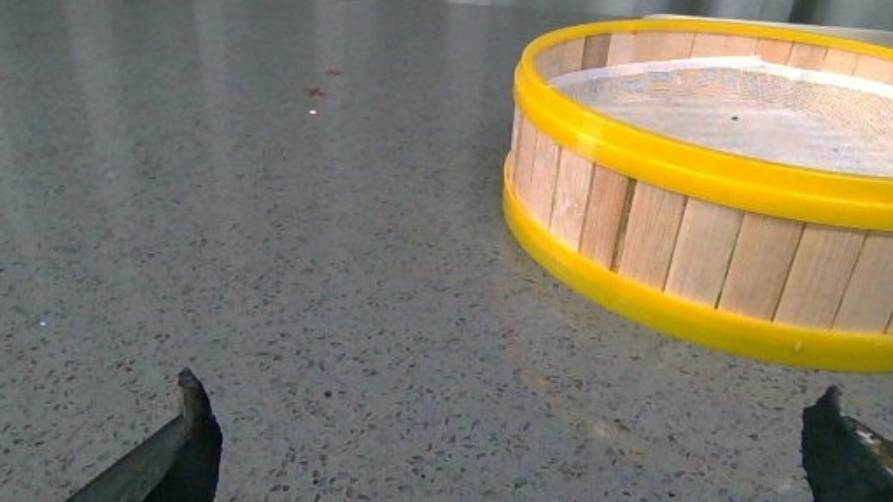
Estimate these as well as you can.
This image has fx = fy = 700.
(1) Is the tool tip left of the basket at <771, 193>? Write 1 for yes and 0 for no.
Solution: 1
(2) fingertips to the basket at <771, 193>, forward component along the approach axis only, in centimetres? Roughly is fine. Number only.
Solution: 11
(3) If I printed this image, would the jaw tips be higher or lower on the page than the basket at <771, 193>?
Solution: lower
